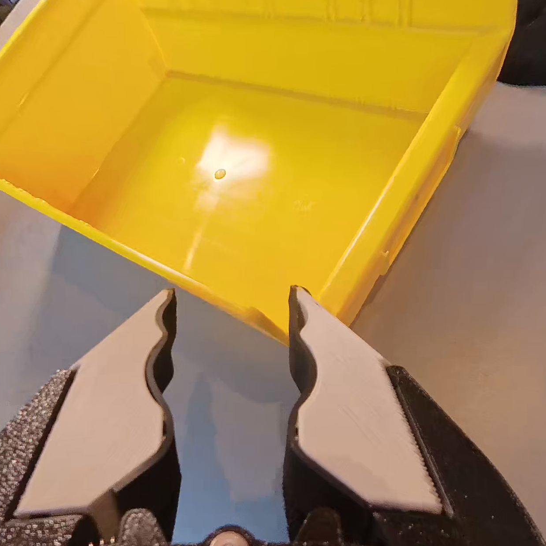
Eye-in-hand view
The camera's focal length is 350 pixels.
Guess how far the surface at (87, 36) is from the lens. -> Roughly 11.9 inches
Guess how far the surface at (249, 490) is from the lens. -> Roughly 7.2 inches
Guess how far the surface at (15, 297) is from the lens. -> Roughly 11.6 inches
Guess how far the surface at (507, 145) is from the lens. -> Roughly 9.8 inches
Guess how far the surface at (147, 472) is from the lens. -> Roughly 2.4 inches
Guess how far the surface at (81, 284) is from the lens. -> Roughly 11.2 inches
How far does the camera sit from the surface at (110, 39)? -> Roughly 12.6 inches
